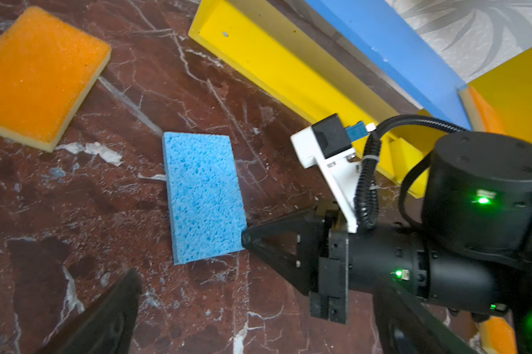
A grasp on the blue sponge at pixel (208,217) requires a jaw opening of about 3.0 in.
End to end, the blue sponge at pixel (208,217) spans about 4.7 in.
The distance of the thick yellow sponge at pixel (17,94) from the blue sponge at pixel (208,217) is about 7.1 in.
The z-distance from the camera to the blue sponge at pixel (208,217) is 9.6 in.
